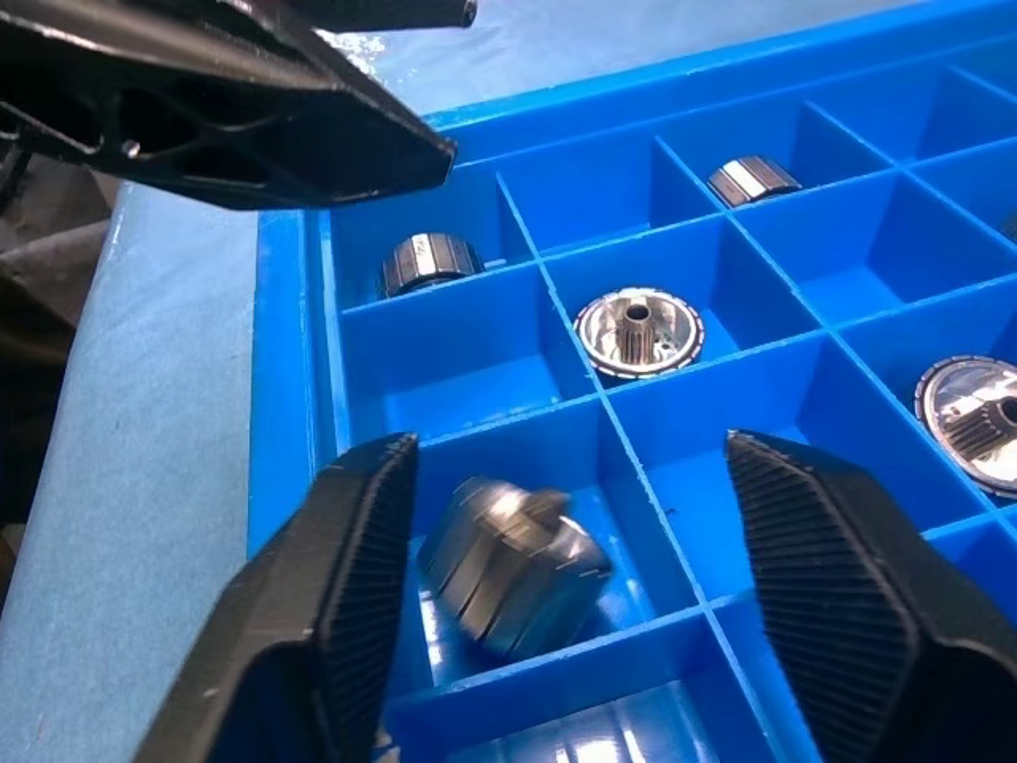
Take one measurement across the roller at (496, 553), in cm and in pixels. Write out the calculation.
Physical span ≈ 3.7 cm
Endpoints: (441, 517), (588, 615)
Span in the image = √((588 − 441)² + (615 − 517)²) = 177 px
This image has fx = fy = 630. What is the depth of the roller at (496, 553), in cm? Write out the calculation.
Depth = focal length × physical span / span in the image = 630 × 3.7 / 177 = 13.2 cm
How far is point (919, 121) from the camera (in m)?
0.218
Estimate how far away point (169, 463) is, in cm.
19.4
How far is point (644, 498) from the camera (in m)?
0.134
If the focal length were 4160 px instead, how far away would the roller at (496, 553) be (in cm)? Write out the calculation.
Depth = focal length × physical span / span in the image = 4160 × 3.7 / 177 = 87.0 cm
